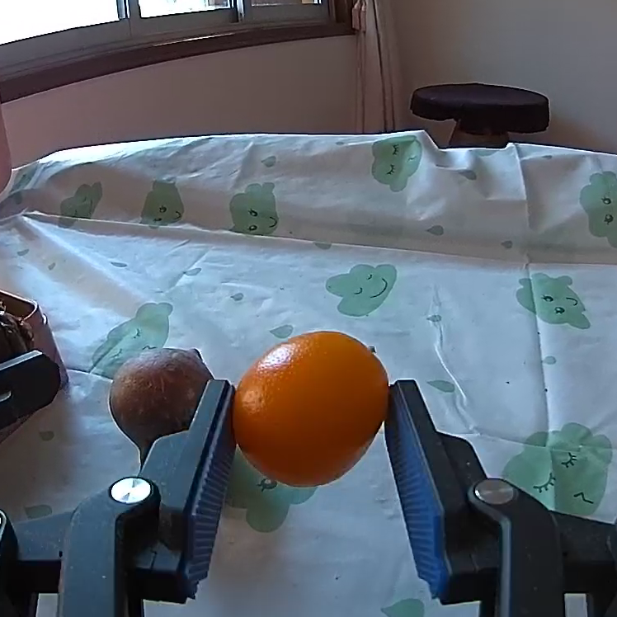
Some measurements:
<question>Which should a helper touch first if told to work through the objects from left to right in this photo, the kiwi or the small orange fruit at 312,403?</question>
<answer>the kiwi</answer>
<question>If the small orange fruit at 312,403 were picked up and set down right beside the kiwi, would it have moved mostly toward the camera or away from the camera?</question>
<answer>away from the camera</answer>
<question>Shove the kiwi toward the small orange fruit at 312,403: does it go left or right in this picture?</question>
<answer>right</answer>
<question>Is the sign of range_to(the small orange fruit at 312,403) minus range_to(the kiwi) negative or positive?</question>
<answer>negative</answer>
